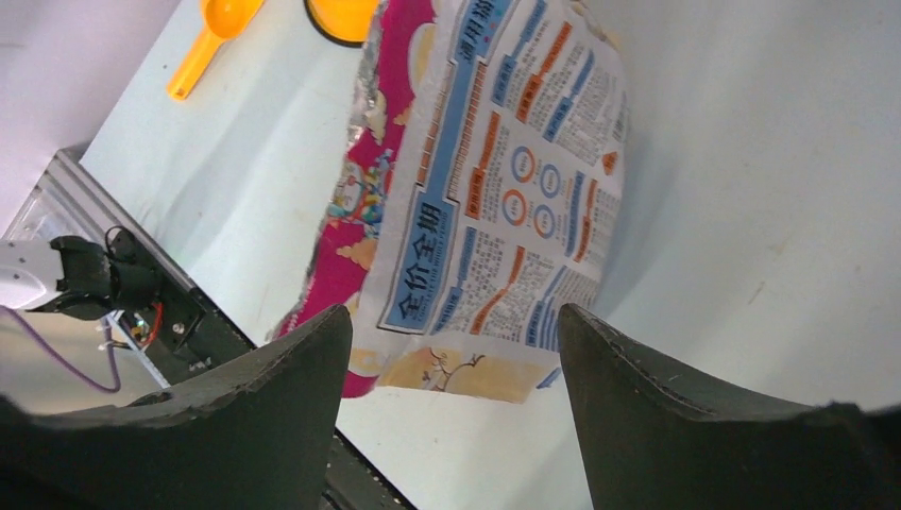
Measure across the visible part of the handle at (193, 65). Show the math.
Real size ≈ 10.6 cm
Endpoints: (174, 97), (213, 34)
Size in the image = √((213 - 174)² + (97 - 34)²) = 74 px
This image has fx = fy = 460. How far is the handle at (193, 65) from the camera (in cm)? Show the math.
Distance = focal length · real size / size in the image = 460 · 10.6 / 74 = 65.9 cm
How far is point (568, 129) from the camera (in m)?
0.330
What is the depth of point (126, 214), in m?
0.669
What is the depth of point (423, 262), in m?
0.255
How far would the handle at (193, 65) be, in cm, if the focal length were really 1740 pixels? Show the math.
Distance = focal length · real size / size in the image = 1740 · 10.6 / 74 = 249.2 cm
